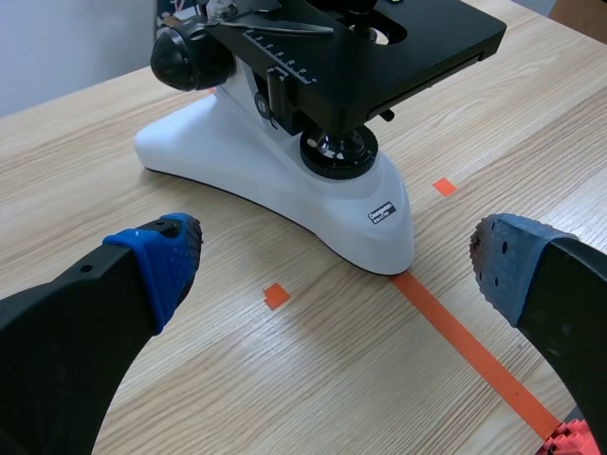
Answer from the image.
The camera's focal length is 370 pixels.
- the spot at pixel x=374, y=282 farther than the spot at pixel x=144, y=321 by (centimetres): 23.7
- the spot at pixel x=292, y=59 depth value (centimetres): 20.4
- nearer item, the spot at pixel x=432, y=367 vs the spot at pixel x=330, y=27: spot at pixel x=330, y=27
- the spot at pixel x=388, y=102-the spot at pixel x=567, y=248 closer to camera: spot at pixel x=567, y=248
- Euclidean distance the spot at pixel x=567, y=248 to the spot at pixel x=432, y=367 (centimetres): 23.7
